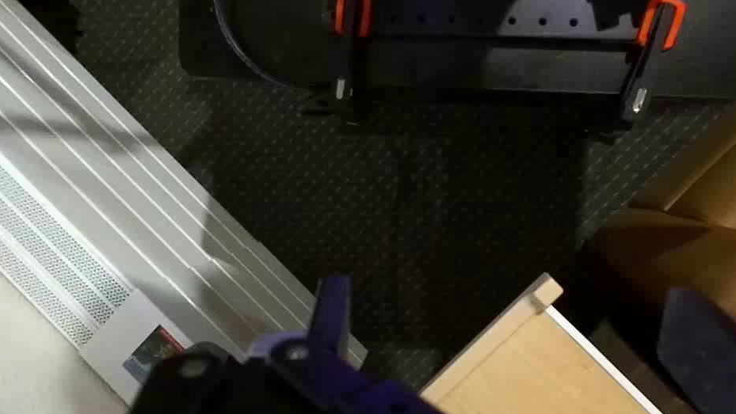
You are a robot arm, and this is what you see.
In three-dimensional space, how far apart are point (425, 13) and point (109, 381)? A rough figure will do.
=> approx 57 cm
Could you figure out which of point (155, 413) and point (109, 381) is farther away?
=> Point (109, 381) is more distant.
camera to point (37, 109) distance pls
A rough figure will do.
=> The camera is 91 cm from point (37, 109).
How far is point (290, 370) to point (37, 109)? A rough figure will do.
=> I get 95 cm.
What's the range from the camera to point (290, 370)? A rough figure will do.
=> Looks like 11 cm.
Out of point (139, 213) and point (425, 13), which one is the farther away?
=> Point (139, 213) sits farther back.
